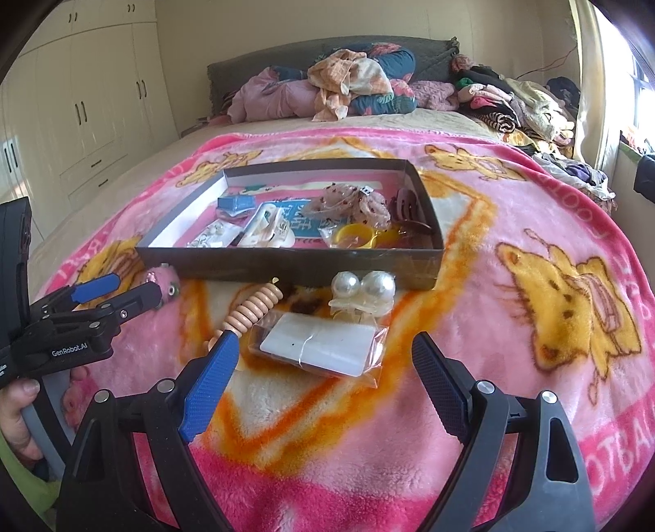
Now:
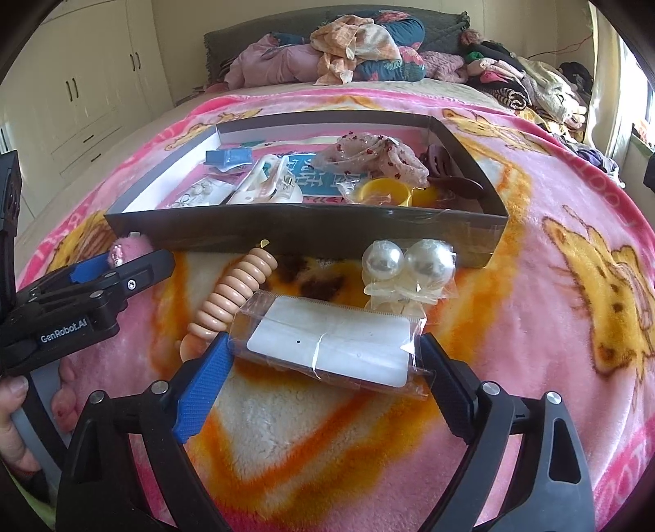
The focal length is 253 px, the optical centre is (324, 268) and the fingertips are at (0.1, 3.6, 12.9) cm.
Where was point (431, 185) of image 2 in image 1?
[393, 226]
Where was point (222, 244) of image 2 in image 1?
[234, 276]
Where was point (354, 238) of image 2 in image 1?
[331, 271]
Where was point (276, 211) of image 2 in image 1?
[273, 253]
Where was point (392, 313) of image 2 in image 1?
[354, 322]
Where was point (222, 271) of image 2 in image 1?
[235, 295]
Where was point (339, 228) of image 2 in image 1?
[318, 265]
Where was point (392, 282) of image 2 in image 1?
[349, 299]
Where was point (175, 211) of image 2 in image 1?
[194, 249]
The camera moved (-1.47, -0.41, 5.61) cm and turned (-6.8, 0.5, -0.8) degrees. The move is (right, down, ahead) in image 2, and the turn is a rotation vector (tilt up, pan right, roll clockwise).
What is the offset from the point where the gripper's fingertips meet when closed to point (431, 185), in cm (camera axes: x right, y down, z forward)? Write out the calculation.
In image 1: (393, 226)
Lens distortion: too large to triangulate
Depth: about 16.2 cm
Right of the camera: about 7.6 cm
Down from the camera: about -6.0 cm
From the fingertips = (right, down, depth) - fingertips = (7.6, -6.0, 16.2) - (0.1, 3.6, 12.9) = (7.5, -9.6, 3.3) cm
Is that point where the fingertips would close? no
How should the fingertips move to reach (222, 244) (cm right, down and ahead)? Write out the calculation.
In image 1: (234, 276)
Lens distortion: small
Without the rotation = (234, 276) rotated by (6.8, -0.5, 0.8) degrees = (231, 245)
Disparity in x = 231 - 222 = 9 px, too small to triangulate
Depth: about 15.4 cm
Right of the camera: about -6.6 cm
Down from the camera: about -1.5 cm
From the fingertips = (right, down, depth) - fingertips = (-6.6, -1.5, 15.4) - (0.1, 3.6, 12.9) = (-6.7, -5.1, 2.5) cm
Is that point where the fingertips would close? no
